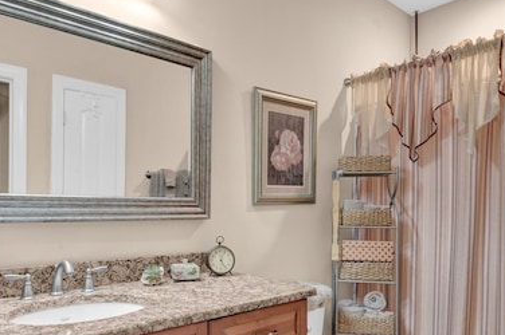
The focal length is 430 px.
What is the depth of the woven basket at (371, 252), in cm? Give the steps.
Opposite edges: (340, 250), (395, 252)
Actual size ≈ 31.0 cm
Apparent size = √((395 − 340)² + (252 − 250)²) = 55 px
Distance = focal length × actual size ÷ apparent size = 430 × 31.0 ÷ 55 = 242.4 cm
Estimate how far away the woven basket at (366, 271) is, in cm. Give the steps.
Opposite edges: (339, 271), (394, 272)
Actual size ≈ 31.4 cm
Apparent size = √((394 − 339)² + (272 − 271)²) = 55 px
Distance = focal length × actual size ÷ apparent size = 430 × 31.4 ÷ 55 = 245.5 cm
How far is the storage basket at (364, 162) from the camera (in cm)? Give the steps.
Opposite edges: (338, 163), (391, 163)
Actual size ≈ 30.3 cm
Apparent size = 391 − 338 = 53 px
Distance = focal length × actual size ÷ apparent size = 430 × 30.3 ÷ 53 = 245.8 cm
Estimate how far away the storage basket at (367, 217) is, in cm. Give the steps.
Opposite edges: (341, 217), (392, 216)
Actual size ≈ 29.1 cm
Apparent size = √((392 − 341)² + (217 − 216)²) = 51 px
Distance = focal length × actual size ÷ apparent size = 430 × 29.1 ÷ 51 = 245.4 cm
